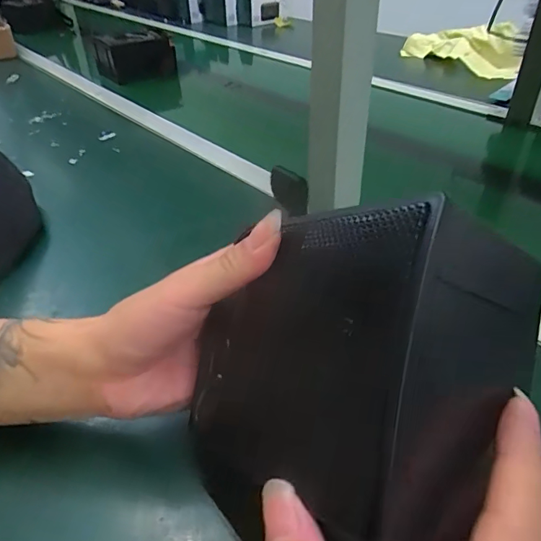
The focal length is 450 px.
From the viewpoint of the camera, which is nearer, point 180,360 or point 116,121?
point 180,360

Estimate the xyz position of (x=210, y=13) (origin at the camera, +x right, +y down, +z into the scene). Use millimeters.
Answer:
(-189, -808, 1413)

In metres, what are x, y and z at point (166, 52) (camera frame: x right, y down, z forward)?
(-0.210, -0.440, 0.908)

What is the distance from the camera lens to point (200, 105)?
1630 mm

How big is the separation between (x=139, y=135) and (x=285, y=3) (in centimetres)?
117.4

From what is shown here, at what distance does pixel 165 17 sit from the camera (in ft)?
4.712

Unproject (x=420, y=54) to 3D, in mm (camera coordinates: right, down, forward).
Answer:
(367, -529, 1090)

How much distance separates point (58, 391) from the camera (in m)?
0.246

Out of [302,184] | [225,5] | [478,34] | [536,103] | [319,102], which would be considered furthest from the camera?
[225,5]

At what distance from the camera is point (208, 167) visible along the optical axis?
613 millimetres

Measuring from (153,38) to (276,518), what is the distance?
0.975 meters

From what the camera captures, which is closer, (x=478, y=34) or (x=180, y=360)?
(x=180, y=360)

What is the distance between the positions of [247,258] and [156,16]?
1.554 m

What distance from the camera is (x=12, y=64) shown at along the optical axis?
3.401 feet

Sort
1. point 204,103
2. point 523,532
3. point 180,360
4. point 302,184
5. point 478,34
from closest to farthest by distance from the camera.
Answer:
point 523,532, point 302,184, point 180,360, point 478,34, point 204,103

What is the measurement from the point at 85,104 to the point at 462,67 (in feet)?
2.581

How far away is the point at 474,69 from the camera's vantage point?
952 mm

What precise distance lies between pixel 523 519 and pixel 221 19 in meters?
1.522

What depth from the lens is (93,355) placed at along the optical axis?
0.236 meters

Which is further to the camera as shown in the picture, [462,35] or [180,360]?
[462,35]

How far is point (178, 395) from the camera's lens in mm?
258

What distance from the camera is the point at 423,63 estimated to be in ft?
3.427
